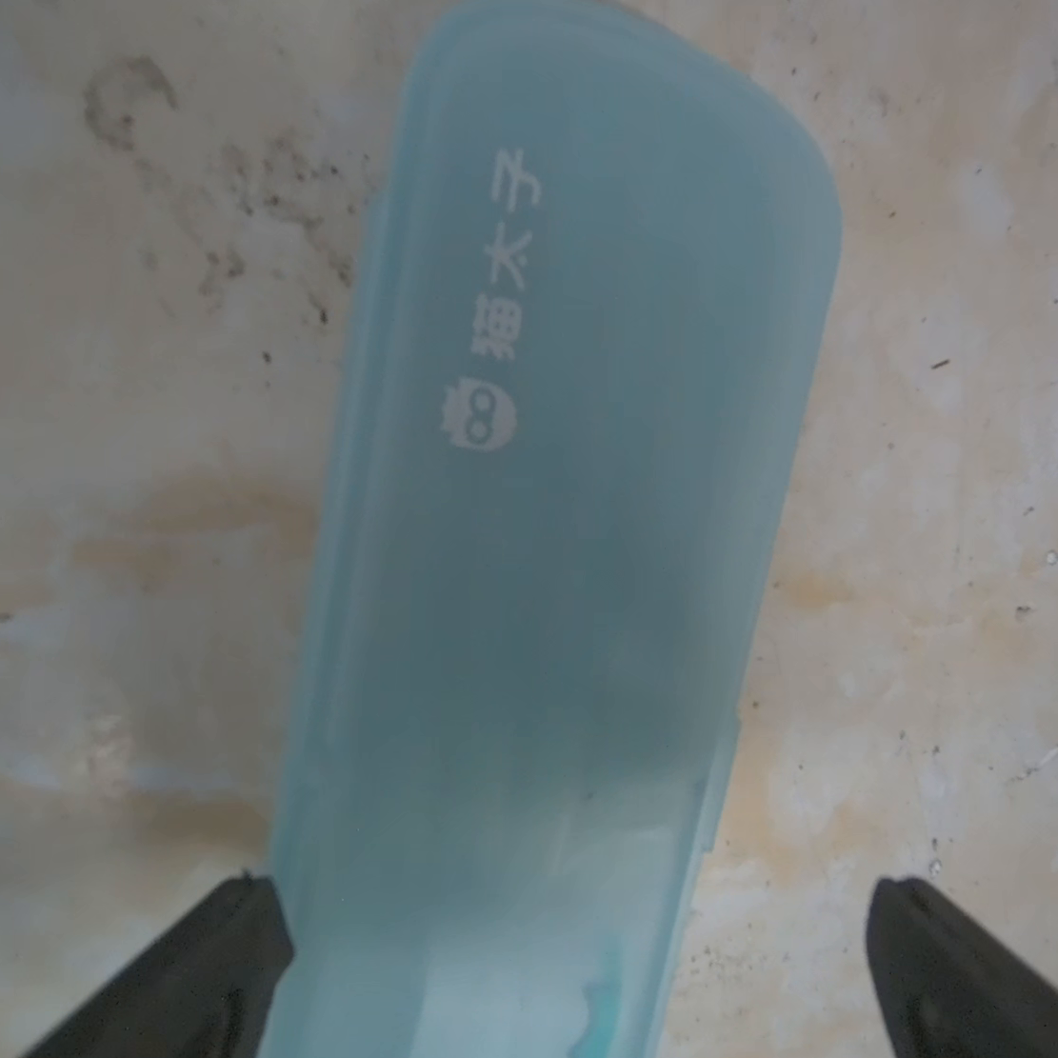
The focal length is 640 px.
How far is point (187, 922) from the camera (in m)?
0.082
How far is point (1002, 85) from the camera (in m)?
0.129
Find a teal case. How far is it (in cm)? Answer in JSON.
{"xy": [605, 225], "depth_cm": 10.1}
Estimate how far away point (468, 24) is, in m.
0.092
